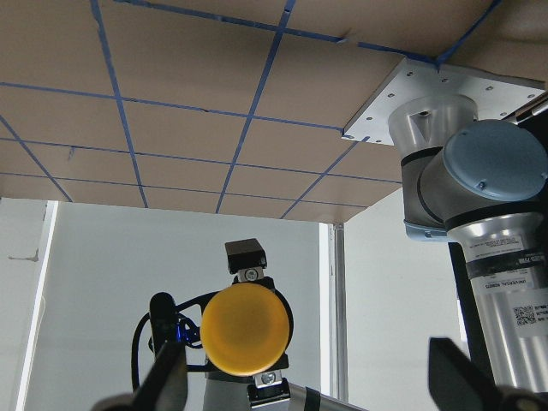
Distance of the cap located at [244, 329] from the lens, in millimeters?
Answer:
approx. 183 mm
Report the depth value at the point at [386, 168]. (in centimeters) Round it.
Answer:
approx. 99 cm
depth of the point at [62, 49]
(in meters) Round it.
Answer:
approx. 0.58 m
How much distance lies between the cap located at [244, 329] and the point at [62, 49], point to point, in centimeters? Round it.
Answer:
approx. 58 cm
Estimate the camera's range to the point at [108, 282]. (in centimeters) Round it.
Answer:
approx. 230 cm
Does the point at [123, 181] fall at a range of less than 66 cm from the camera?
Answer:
no
